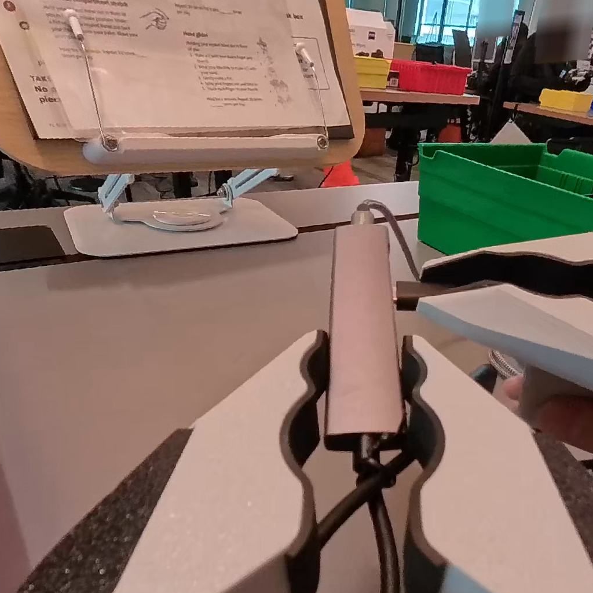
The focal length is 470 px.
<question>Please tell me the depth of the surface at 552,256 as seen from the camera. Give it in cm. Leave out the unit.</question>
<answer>15.2</answer>
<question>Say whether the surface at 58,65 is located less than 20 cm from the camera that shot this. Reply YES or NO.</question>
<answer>NO.</answer>
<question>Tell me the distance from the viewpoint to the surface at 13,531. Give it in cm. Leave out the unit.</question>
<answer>20.1</answer>
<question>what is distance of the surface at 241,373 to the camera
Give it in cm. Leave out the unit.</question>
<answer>31.1</answer>
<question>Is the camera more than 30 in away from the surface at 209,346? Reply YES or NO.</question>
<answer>NO.</answer>
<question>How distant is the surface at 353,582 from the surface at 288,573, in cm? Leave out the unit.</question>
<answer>13.5</answer>
